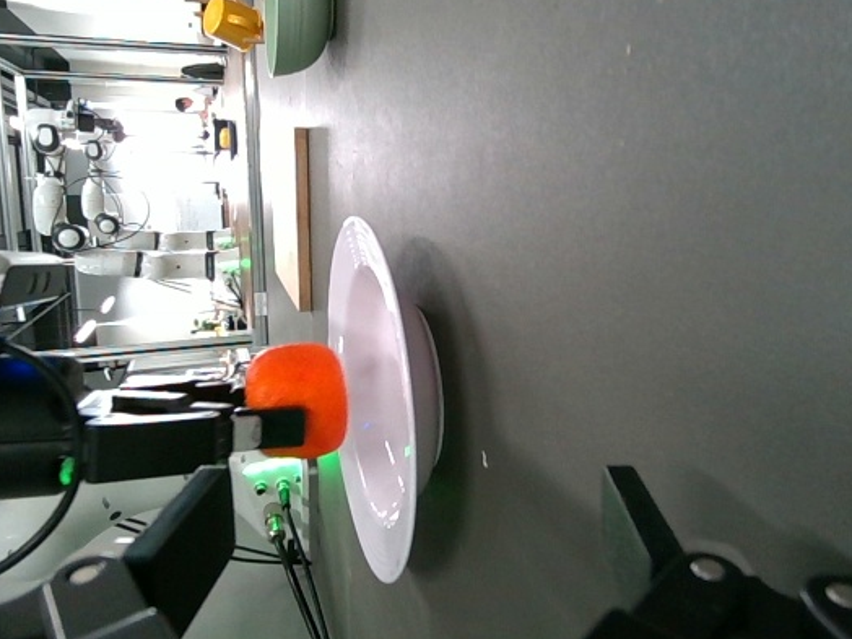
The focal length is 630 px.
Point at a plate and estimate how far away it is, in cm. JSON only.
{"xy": [382, 343], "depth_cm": 43.0}
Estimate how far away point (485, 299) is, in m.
0.294
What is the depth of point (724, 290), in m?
0.158
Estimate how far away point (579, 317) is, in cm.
22.0
